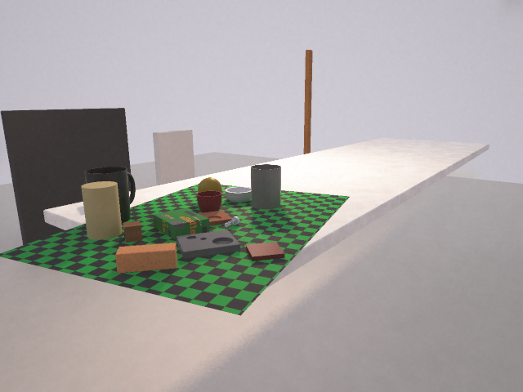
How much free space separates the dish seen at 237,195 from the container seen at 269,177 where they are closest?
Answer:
0.014m
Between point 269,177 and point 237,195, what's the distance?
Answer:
0.101m
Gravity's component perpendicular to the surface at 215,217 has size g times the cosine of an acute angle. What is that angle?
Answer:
2°
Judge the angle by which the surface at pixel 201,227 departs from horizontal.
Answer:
90°
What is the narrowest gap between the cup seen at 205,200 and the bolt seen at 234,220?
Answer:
0.080m
